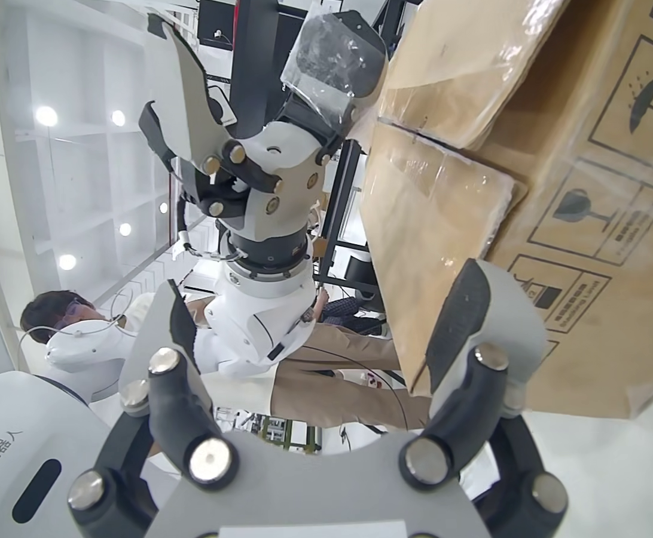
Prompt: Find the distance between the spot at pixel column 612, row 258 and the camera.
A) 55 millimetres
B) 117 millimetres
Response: B) 117 millimetres

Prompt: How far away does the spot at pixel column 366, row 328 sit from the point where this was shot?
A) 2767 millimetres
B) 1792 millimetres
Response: B) 1792 millimetres

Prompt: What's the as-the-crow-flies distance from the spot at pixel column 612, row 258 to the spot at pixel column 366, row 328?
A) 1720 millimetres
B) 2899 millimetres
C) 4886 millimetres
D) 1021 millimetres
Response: A) 1720 millimetres

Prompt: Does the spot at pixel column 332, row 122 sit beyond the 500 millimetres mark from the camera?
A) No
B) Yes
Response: A) No

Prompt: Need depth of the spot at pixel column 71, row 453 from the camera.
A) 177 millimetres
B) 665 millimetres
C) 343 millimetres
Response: C) 343 millimetres

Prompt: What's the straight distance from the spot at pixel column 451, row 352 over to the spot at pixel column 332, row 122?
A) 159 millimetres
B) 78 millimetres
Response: A) 159 millimetres

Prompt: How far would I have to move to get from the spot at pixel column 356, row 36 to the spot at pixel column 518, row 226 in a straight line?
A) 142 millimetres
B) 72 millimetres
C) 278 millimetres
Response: A) 142 millimetres

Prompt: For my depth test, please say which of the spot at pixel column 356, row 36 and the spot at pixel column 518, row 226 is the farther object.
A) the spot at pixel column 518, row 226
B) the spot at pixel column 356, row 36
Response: B) the spot at pixel column 356, row 36

